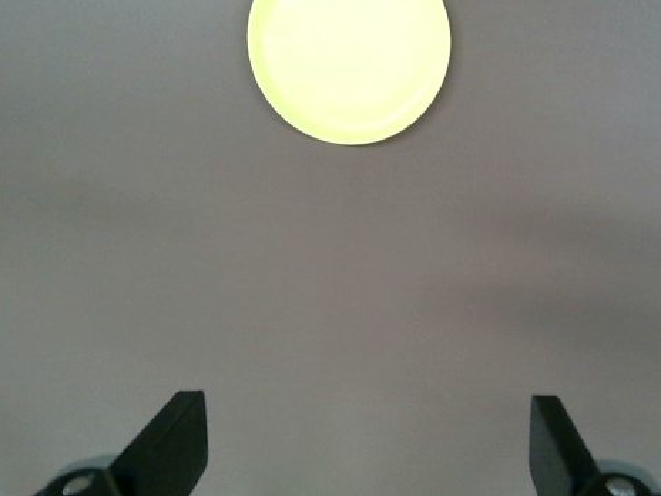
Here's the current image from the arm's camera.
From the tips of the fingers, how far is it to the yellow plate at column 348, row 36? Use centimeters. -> about 41.4 cm
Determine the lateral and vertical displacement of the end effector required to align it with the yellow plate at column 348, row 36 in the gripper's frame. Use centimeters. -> left 4.4 cm, then up 17.6 cm
